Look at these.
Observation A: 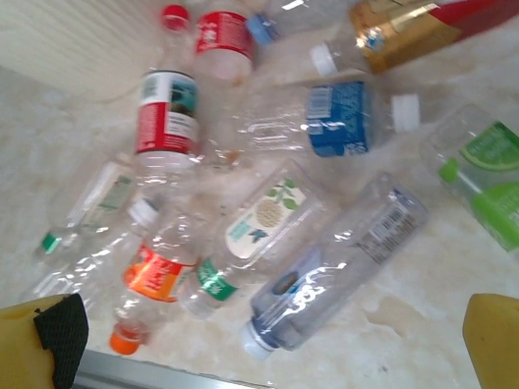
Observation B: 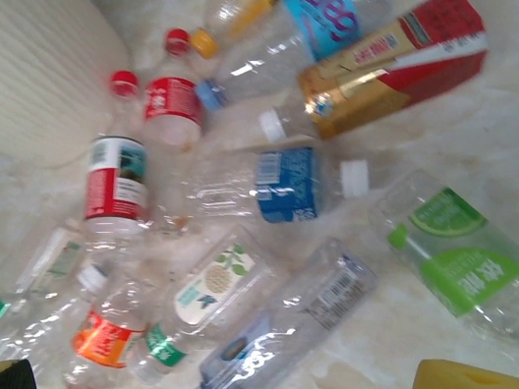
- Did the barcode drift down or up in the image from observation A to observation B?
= down
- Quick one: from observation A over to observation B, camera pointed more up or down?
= up
